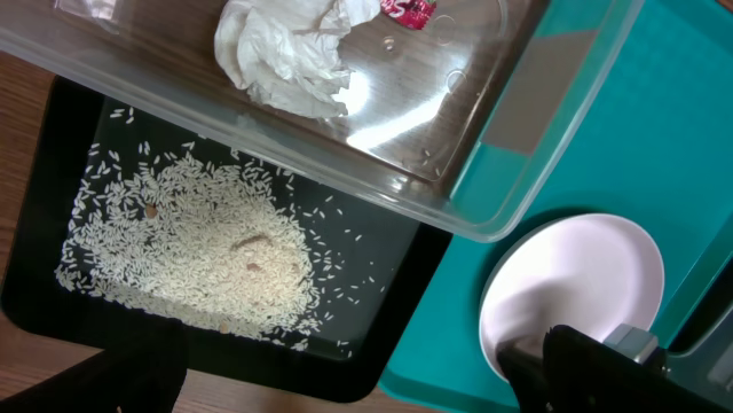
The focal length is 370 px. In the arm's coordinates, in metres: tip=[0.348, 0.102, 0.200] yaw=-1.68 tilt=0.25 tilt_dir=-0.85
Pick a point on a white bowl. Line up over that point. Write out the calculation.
White bowl: at (576, 277)
Where the gripper would land: (321, 181)
Gap right in the image ≈ 0.241 m
Gap up in the image ≈ -0.098 m
Image right, in the arm's axes = (cos(yaw), sin(yaw)) = (cos(-1.68), sin(-1.68)) = (-0.109, -0.994)
Image up, in the arm's axes = (-sin(yaw), cos(yaw)) = (0.994, -0.109)
Move = gap right × image right + gap up × image up = 0.241 × (-0.109, -0.994) + (-0.098) × (0.994, -0.109) = (-0.124, -0.229) m
Target = tip + move = (0.348, 0.102) + (-0.124, -0.229) = (0.224, -0.127) m
Distance to move = √((-0.124)² + (-0.229)²) = 0.260 m
Lined up before moving (within 0.02 m)? 0.260 ≥ 0.02, so no
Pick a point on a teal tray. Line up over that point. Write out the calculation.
Teal tray: at (645, 168)
Where the gripper would land: (321, 181)
Gap right in the image ≈ 0.295 m
Gap up in the image ≈ 0.006 m
Image right, in the arm's axes = (cos(yaw), sin(yaw)) = (cos(-1.68), sin(-1.68)) = (-0.109, -0.994)
Image up, in the arm's axes = (-sin(yaw), cos(yaw)) = (0.994, -0.109)
Move = gap right × image right + gap up × image up = 0.295 × (-0.109, -0.994) + 0.006 × (0.994, -0.109) = (-0.026, -0.294) m
Target = tip + move = (0.348, 0.102) + (-0.026, -0.294) = (0.322, -0.192) m
Distance to move = √((-0.026)² + (-0.294)²) = 0.295 m
Lined up before moving (within 0.02 m)? 0.295 ≥ 0.02, so no
